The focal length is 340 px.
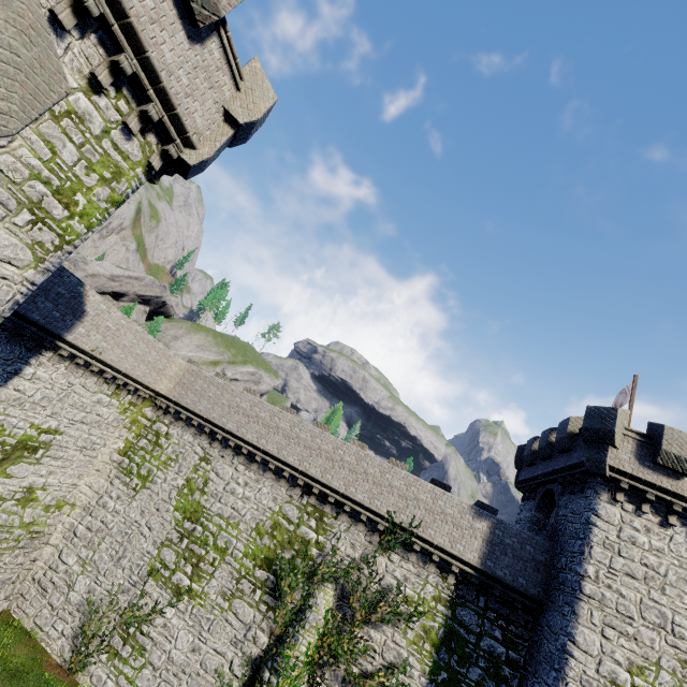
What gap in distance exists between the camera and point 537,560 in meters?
16.7

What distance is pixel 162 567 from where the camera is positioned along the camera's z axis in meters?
18.7

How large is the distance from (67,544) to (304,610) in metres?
14.4

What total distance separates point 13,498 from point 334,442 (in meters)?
16.6

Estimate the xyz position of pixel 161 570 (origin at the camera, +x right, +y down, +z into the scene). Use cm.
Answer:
(-989, 1234, 1867)

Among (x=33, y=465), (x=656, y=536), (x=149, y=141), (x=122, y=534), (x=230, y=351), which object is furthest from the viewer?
(x=230, y=351)

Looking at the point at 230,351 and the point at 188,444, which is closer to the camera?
the point at 188,444

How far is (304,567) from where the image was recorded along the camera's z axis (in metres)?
17.8

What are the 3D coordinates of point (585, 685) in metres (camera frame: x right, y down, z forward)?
(8.99, 12.70, 12.76)

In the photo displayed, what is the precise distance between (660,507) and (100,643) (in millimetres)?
27362

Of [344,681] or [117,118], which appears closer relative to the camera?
[117,118]

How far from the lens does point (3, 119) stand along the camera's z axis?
4859 mm

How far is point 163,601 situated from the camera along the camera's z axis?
17984 millimetres

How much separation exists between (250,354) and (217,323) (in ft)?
34.0

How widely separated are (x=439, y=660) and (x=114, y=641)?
1614 centimetres

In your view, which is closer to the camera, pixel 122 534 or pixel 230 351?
pixel 122 534

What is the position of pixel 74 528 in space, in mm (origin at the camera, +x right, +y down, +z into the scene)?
(-15779, 10865, 20156)

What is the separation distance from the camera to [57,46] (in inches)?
261

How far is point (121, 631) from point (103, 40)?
80.0 feet

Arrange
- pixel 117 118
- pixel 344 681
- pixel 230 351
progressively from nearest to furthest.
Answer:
pixel 117 118
pixel 344 681
pixel 230 351

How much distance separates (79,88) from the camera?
7.18 metres

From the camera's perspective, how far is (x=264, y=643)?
16.7 metres

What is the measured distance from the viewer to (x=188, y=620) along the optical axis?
17484 millimetres
